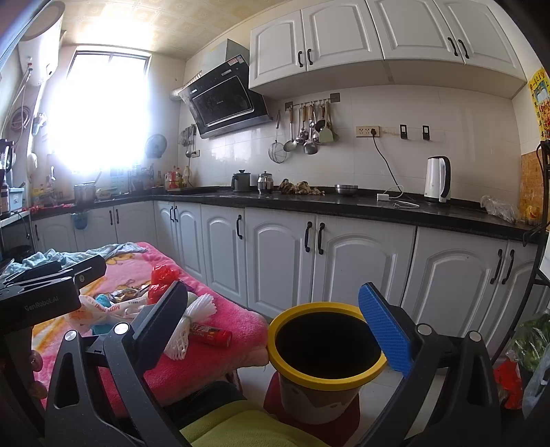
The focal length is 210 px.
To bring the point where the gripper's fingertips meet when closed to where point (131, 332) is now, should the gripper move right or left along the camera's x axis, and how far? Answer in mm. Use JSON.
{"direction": "left", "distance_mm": 61}

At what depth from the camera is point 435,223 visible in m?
0.54

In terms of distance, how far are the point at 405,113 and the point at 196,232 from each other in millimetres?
1567

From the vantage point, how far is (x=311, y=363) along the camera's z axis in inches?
19.73

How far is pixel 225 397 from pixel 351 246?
2.163 feet

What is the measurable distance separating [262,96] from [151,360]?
163.9 centimetres

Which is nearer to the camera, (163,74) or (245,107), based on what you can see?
(245,107)

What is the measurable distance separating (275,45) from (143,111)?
1.87 m

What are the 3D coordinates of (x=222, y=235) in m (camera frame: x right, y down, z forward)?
(-0.301, 0.055, 1.216)

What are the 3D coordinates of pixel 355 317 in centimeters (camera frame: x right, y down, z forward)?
(20.9, 23.2, 47.3)

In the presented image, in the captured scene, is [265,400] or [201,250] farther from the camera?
[201,250]

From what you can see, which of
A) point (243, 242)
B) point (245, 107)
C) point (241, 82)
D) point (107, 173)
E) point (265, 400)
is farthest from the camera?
point (107, 173)

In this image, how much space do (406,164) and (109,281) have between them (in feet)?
4.83

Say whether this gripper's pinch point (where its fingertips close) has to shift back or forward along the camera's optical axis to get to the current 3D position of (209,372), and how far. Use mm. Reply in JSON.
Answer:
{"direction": "forward", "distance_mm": 135}

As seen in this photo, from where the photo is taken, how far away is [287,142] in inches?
57.73

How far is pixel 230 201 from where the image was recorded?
3.619 feet

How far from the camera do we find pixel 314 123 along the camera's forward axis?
1293 millimetres

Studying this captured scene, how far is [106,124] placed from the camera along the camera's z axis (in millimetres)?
1599

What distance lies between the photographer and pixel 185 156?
232.5 cm

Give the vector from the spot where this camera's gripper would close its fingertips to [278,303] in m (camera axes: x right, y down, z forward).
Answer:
(0.027, 0.359, 0.908)

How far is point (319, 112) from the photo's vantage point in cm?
127.5

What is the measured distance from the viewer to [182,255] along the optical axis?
5.216ft

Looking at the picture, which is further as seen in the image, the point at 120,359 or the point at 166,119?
the point at 166,119

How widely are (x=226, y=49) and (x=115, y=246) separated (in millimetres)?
1692

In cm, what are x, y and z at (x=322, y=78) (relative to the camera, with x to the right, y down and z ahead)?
(30.2, -91.0, 104.7)

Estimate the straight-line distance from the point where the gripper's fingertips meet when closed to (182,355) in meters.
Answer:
0.23

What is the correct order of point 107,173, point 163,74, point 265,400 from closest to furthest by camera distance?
1. point 265,400
2. point 107,173
3. point 163,74
